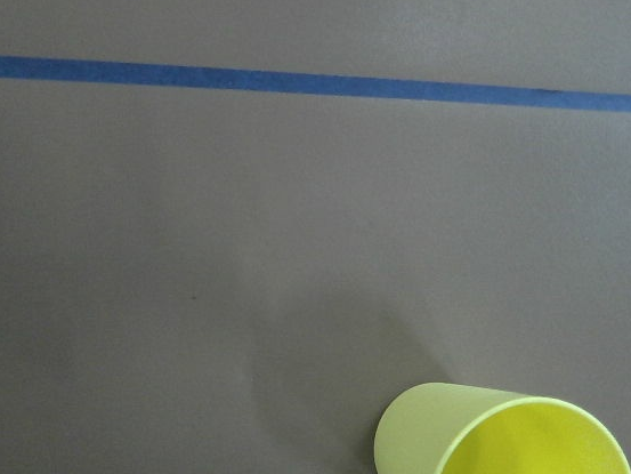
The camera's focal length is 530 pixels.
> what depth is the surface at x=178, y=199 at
The estimated depth of the surface at x=178, y=199 from the camera is 9.2 inches.
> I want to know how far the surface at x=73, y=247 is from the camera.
From the look of it, the surface at x=73, y=247 is 8.8 inches from the camera.
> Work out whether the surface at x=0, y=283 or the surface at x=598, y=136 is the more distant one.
Between the surface at x=0, y=283 and the surface at x=598, y=136, the more distant from the lens is the surface at x=598, y=136.
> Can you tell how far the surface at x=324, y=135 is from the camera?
Relative to the camera, the surface at x=324, y=135 sits at a depth of 9.8 inches.
